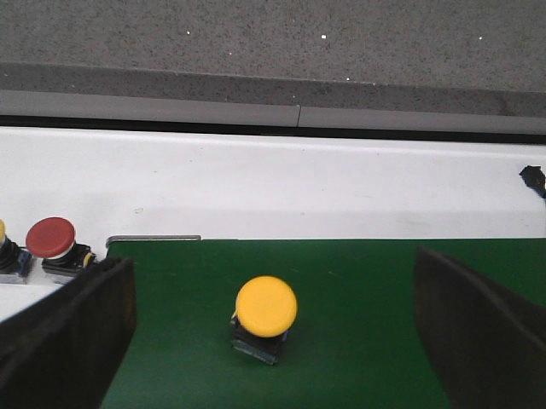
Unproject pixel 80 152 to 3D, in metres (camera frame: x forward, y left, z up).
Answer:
(0.498, 0.228, 0.040)

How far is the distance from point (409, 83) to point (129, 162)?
333 millimetres

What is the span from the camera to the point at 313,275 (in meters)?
0.355

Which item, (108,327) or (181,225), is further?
(181,225)

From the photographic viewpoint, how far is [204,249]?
0.361m

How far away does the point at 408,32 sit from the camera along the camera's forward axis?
519 mm

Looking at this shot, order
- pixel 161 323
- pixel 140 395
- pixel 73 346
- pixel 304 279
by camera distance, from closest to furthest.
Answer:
pixel 73 346, pixel 140 395, pixel 161 323, pixel 304 279

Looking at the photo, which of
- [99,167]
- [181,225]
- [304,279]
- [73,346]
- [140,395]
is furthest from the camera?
[99,167]

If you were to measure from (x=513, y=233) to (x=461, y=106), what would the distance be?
15.5 cm

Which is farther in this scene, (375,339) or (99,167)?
(99,167)

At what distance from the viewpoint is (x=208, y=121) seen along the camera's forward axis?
52.6cm

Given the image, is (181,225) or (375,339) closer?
(375,339)

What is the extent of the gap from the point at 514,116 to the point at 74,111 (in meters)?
0.527

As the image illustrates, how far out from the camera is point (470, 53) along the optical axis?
0.505m

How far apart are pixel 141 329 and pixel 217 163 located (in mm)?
231

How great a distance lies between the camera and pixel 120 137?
51.6 centimetres

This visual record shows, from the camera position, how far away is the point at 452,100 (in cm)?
48.1

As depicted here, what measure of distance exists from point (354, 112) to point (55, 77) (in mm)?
340

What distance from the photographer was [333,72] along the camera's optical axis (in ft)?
1.532

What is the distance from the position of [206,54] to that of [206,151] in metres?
0.114

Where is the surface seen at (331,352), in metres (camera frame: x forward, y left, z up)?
(0.320, -0.044, -0.127)

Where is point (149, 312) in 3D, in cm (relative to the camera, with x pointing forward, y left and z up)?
(32.9, 9.7, -9.9)

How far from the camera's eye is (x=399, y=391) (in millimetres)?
308
